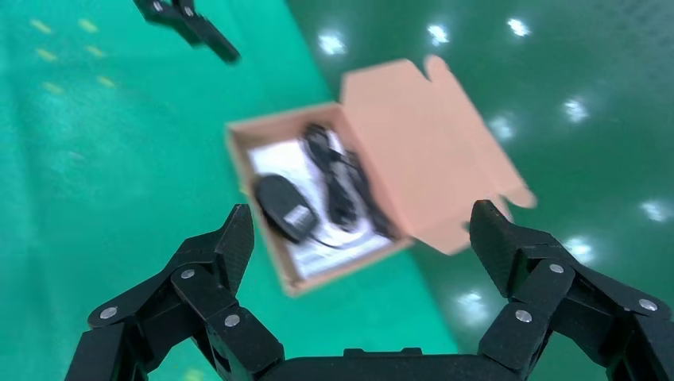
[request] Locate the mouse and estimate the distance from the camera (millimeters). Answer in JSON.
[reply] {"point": [283, 208], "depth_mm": 471}
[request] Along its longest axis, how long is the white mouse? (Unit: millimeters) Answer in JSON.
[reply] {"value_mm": null}
